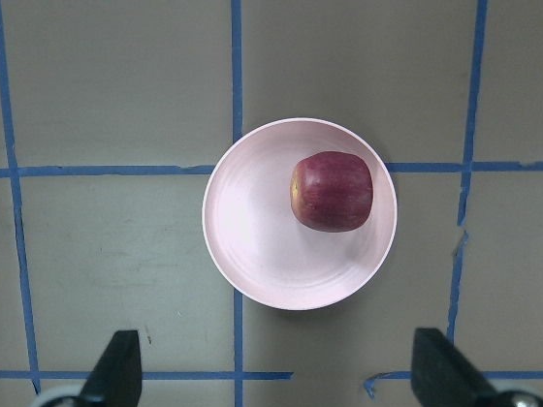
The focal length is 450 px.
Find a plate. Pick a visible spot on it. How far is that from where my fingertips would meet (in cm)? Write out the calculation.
Where the fingertips would meet: at (275, 340), depth ≈ 15.9 cm
Plate: at (254, 252), depth ≈ 48.5 cm
Ahead = object depth - fingertip depth = 48.5 - 15.9 = 32.6 cm
Right of the fingertips ≈ 0.1 cm
Down from the fingertips ≈ -1.6 cm
Distance = sqrt(ahead^2 + right^2 + down^2) = sqrt(32.6^2 + 0.1^2 + (-1.6)^2) = 32.6 cm
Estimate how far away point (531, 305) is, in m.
0.499
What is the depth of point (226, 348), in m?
0.517
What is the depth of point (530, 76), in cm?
45.1
